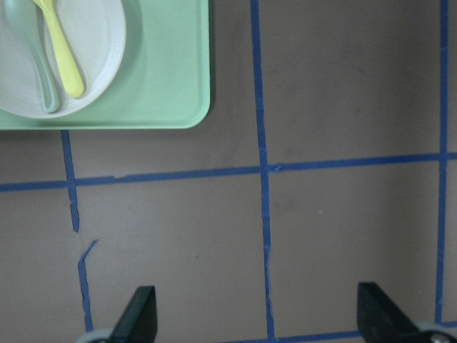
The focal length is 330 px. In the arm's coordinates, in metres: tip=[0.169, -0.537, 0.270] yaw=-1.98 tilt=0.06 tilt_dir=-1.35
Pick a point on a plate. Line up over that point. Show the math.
Plate: pixel (93, 24)
Going straight down, the gripper lands at: (231, 202)
Error right in the image ≈ -0.160 m
Error up in the image ≈ 0.220 m
Image right, in the arm's axes = (cos(yaw), sin(yaw)) = (cos(-1.98), sin(-1.98)) = (-0.398, -0.917)
Image up, in the arm's axes = (-sin(yaw), cos(yaw)) = (0.917, -0.398)
Move = error right · image right + error up · image up = -0.160 · (-0.398, -0.917) + 0.220 · (0.917, -0.398) = (0.265, 0.059) m
Goal = tip + move = (0.169, -0.537) + (0.265, 0.059) = (0.434, -0.478) m
Distance to move = √(0.265² + 0.059²) = 0.271 m
Lined up before moving (within 0.02 m)? 0.271 ≥ 0.02, so no
